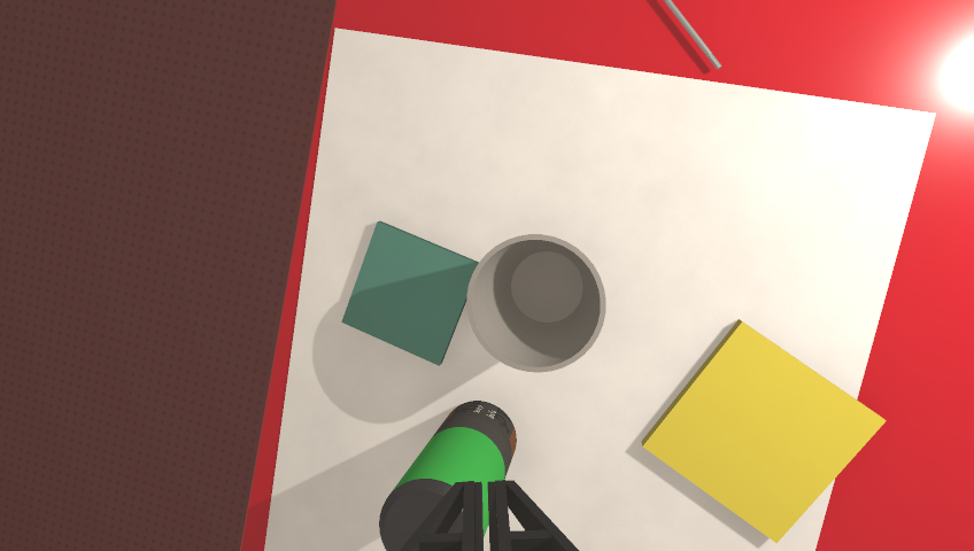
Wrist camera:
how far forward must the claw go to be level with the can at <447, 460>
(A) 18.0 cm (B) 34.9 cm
(A)

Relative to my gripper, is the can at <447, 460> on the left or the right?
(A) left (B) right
(A)

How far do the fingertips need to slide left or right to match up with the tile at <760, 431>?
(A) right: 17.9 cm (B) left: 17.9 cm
(A)

